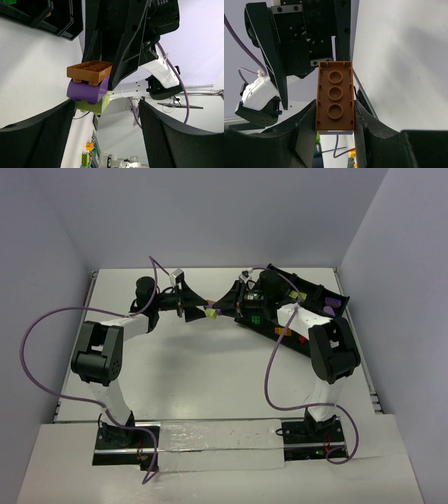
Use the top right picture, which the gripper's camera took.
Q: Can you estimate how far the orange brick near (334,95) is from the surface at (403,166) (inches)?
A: 4.0 in or so.
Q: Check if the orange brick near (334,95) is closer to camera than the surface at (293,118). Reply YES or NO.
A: NO
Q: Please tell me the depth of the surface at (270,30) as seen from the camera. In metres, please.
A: Its depth is about 0.170 m.
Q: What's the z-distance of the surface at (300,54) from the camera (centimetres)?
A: 21.0 cm.
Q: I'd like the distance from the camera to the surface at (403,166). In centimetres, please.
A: I'd say 3.4 cm.
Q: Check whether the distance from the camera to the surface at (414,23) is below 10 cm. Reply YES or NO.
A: NO
